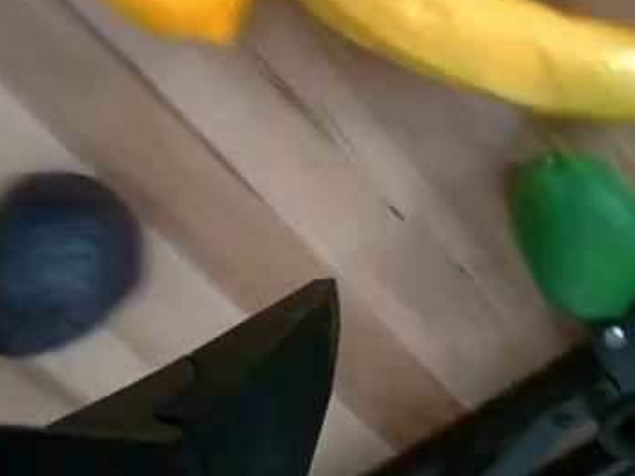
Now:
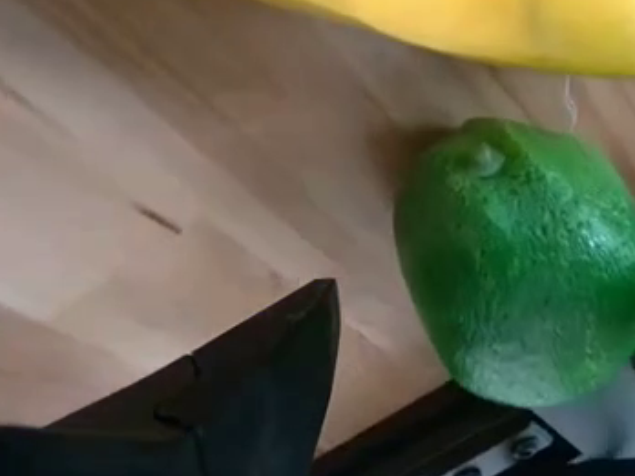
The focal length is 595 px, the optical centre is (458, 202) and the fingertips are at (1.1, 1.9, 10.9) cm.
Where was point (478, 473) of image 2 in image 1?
[571, 419]
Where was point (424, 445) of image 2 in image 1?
[526, 400]
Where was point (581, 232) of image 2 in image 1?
[595, 193]
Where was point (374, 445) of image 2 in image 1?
[497, 399]
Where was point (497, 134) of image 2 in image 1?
[555, 152]
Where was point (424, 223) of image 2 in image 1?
[524, 216]
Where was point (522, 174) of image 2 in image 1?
[566, 169]
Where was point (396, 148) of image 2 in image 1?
[511, 174]
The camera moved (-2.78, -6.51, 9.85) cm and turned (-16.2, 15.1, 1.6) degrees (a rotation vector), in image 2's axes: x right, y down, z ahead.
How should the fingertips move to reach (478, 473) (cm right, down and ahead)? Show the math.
Match in image 1: (571, 419)
Lens distortion: small
Corrected for the turn = (571, 419) rotated by (16.2, -15.1, -1.6) degrees = (413, 238)
Shift in y = 238 - 473 = -235 px
Pixels from centre = 238 - 202 = 36 px
Depth = (focal length · move down - pixels from centre · move ahead) / shift = (595 · (-6.51) - 36 · 9.85) / (-235) = (-3873.45 - 354.6) / (-235) = -4228.05 / (-235) = 18.0 cm
Right of the camera = (x - centre x) · depth / focal length = (478 - 458) · 18.0 / 595 = 0.6 cm
Down from the camera = (y - centre y) · depth / focal length = (473 - 202) · 18.0 / 595 = 8.2 cm
Offset = (right, down, depth) - fingertips = (0.6, 8.2, 18.0) - (1.1, 1.9, 10.9) = (-0.5, 6.3, 7.1) cm
Between the fingers? no
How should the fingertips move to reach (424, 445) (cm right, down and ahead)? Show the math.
Match in image 1: (526, 400)
Lens distortion: small
Corrected for the turn = (526, 400) rotated by (16.2, -15.1, -1.6) degrees = (371, 225)
Shift in y = 225 - 445 = -220 px
Pixels from centre = 225 - 202 = 23 px
Depth = (focal length · move down - pixels from centre · move ahead) / shift = (595 · (-6.51) - 23 · 9.85) / (-220) = (-3873.45 - 226.55) / (-220) = -4100 / (-220) = 18.6 cm
Right of the camera = (x - centre x) · depth / focal length = (424 - 458) · 18.6 / 595 = -1.1 cm
Down from the camera = (y - centre y) · depth / focal length = (445 - 202) · 18.6 / 595 = 7.6 cm
Offset = (right, down, depth) - fingertips = (-1.1, 7.6, 18.6) - (1.1, 1.9, 10.9) = (-2.2, 5.7, 7.7) cm
Between the fingers? no
